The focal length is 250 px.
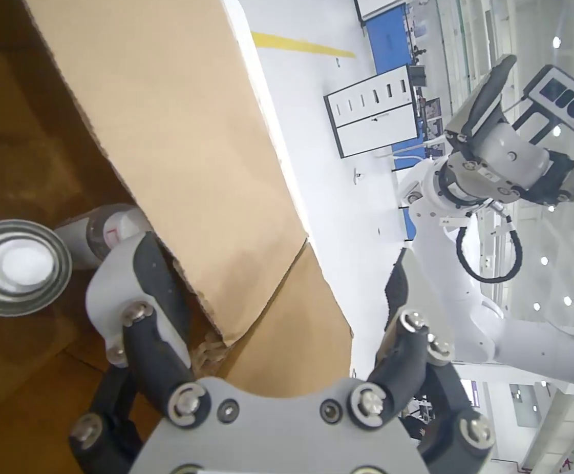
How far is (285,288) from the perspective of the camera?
177mm

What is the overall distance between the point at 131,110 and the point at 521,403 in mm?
7119

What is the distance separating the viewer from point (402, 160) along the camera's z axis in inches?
194.93

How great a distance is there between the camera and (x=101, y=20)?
0.084 meters

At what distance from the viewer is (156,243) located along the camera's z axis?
0.348 ft

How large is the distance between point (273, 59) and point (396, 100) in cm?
127.0

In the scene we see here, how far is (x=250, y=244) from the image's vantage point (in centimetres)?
15.1

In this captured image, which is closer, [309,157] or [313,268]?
[313,268]

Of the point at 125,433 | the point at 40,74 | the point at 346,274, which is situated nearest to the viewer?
the point at 125,433

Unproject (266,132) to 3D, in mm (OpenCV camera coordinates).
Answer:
(-15, -76, 177)

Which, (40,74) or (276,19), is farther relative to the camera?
(276,19)

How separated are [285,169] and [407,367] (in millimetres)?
509

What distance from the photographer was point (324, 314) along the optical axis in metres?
0.221

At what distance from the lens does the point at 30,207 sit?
160 millimetres

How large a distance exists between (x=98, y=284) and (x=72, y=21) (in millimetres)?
91

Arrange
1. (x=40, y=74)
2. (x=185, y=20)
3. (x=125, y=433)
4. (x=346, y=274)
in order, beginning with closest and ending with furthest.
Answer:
(x=125, y=433) → (x=185, y=20) → (x=40, y=74) → (x=346, y=274)

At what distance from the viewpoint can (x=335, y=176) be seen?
2681 mm

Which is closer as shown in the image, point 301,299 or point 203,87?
point 203,87

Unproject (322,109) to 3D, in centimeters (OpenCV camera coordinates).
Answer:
(37.9, -135.0, 258.6)

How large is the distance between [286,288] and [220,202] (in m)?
0.081

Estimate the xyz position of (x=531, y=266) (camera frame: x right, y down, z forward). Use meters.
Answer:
(4.888, 0.597, 4.709)

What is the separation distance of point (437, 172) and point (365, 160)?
3.729 meters

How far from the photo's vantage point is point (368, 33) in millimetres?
4565
